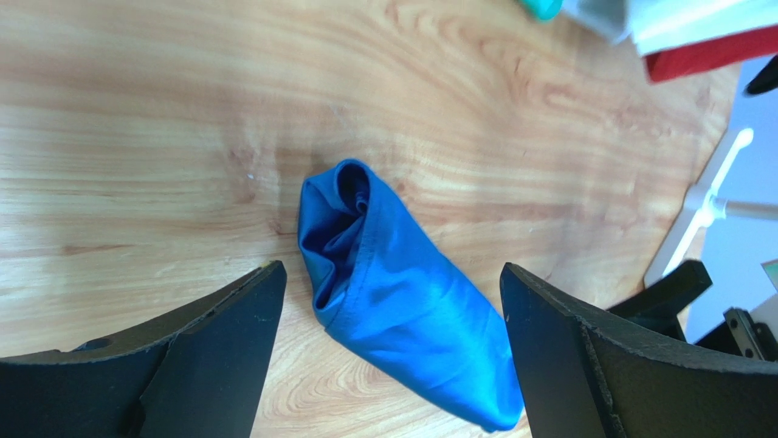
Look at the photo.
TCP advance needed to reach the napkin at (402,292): 0.5 inches
